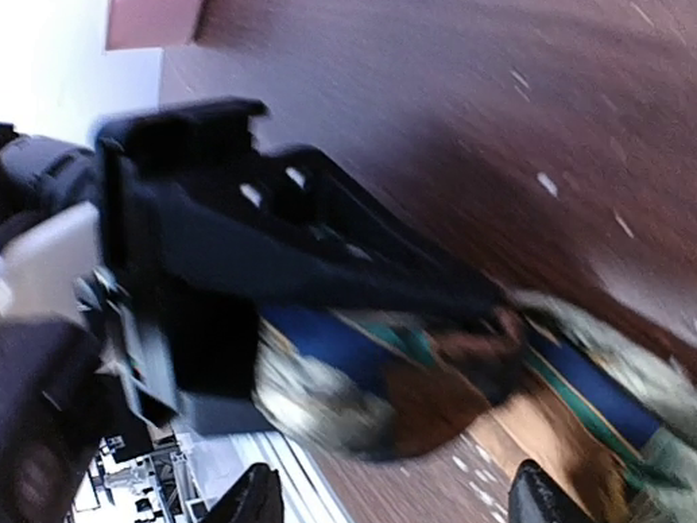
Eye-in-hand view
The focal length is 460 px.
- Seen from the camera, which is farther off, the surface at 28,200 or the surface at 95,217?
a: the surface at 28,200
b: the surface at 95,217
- a
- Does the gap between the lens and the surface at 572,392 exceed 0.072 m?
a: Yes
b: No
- a
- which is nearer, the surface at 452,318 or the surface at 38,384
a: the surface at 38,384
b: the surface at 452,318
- a
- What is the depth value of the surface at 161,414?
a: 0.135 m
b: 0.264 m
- a
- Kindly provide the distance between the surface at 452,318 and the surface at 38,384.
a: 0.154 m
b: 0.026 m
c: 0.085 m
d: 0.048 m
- c
